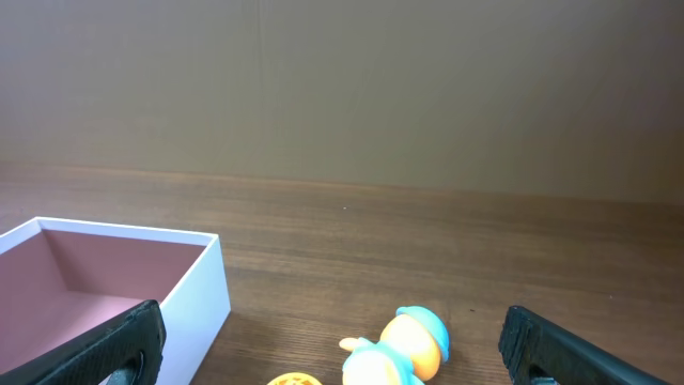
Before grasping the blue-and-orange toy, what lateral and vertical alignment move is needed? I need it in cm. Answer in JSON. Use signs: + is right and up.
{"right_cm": 4.4, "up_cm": -14.4}
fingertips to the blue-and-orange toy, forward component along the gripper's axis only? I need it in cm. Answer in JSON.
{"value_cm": 10.4}
